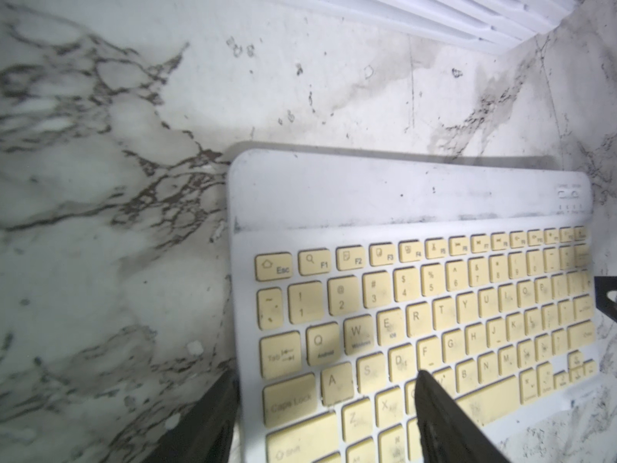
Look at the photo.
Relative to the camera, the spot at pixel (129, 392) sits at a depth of 0.076 m.
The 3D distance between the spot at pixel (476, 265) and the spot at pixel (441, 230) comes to 0.028 m.
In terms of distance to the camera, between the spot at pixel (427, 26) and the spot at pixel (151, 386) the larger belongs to the spot at pixel (427, 26).
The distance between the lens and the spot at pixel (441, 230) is 0.118 m.
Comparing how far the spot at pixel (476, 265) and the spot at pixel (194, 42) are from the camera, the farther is the spot at pixel (476, 265).
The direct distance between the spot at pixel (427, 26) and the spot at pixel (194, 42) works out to 0.100 m.
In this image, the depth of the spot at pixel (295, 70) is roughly 0.092 m.
